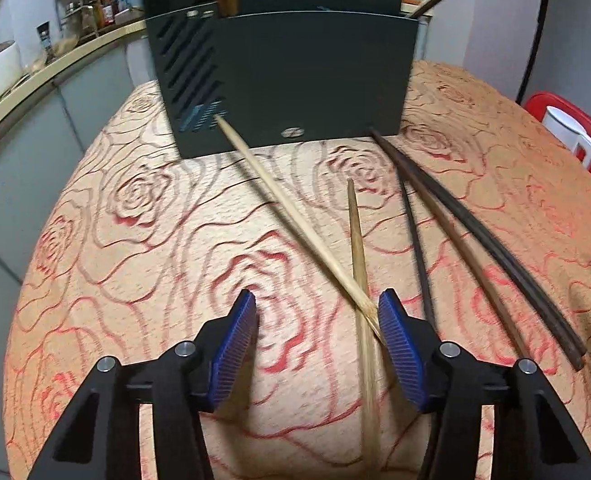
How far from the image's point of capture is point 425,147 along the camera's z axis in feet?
0.740

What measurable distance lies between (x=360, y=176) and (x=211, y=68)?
5.42 inches

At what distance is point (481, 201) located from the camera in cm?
18.2

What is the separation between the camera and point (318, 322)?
0.436ft

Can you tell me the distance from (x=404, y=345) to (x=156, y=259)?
146 millimetres

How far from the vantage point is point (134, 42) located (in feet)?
2.404

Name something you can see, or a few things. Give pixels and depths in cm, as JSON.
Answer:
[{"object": "dark green utensil holder", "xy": [306, 76], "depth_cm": 18.4}, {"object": "rose-patterned tabletop", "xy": [134, 253], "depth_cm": 16.3}]

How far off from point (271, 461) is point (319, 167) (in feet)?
0.633

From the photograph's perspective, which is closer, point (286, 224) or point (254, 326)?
point (254, 326)

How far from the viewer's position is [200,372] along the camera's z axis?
0.240ft

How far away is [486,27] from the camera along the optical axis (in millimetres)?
538

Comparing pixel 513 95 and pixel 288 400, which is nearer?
pixel 288 400

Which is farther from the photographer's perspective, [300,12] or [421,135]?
[421,135]

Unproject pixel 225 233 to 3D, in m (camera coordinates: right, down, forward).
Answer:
(-0.044, -0.004, 0.171)

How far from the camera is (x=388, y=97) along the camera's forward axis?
0.207 m

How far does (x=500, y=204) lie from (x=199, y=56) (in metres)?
0.256

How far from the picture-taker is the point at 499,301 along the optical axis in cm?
13.0

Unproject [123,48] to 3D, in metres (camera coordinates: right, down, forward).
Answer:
(-0.682, -0.715, 0.729)
